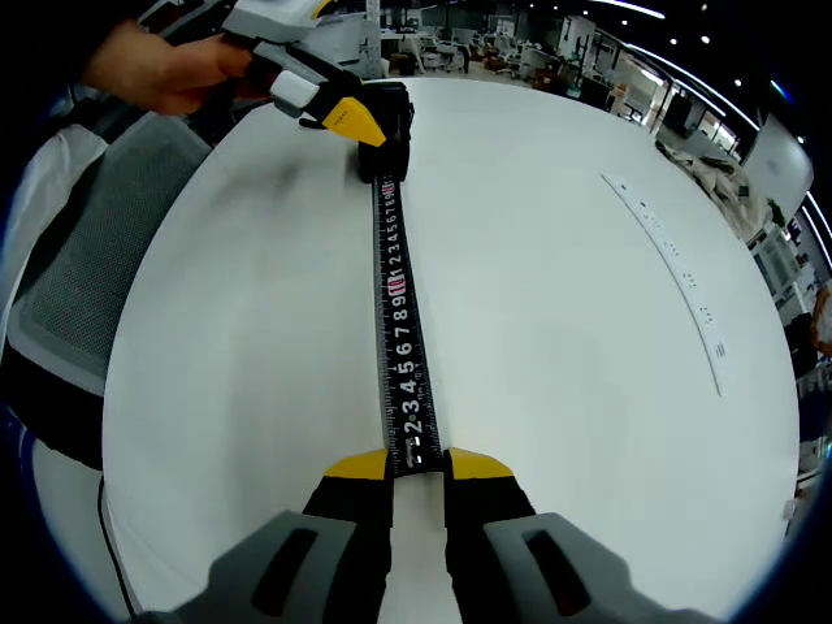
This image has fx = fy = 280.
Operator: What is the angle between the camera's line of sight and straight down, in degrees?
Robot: ~29 degrees
